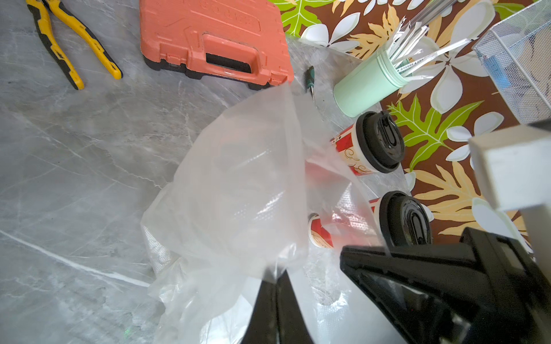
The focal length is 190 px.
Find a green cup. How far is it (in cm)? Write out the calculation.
Position in the image: (374, 80)
Edges: (355, 68), (378, 101)
Span in the image = sqrt((378 - 355)^2 + (101 - 68)^2) = 40 px
Real span: about 9.9 cm
Distance from the camera = focal length * real span / span in the image = 190 * 9.9 / 40 = 47.0 cm
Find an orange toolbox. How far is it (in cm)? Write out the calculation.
Position in the image: (222, 38)
Edges: (141, 44), (286, 44)
Span in the image = 286 - 141 = 145 px
Real span: about 27.0 cm
Distance from the camera = focal length * real span / span in the image = 190 * 27.0 / 145 = 35.4 cm
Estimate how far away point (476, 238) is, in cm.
13.0
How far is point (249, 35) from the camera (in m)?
0.369
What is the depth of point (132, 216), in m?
0.253
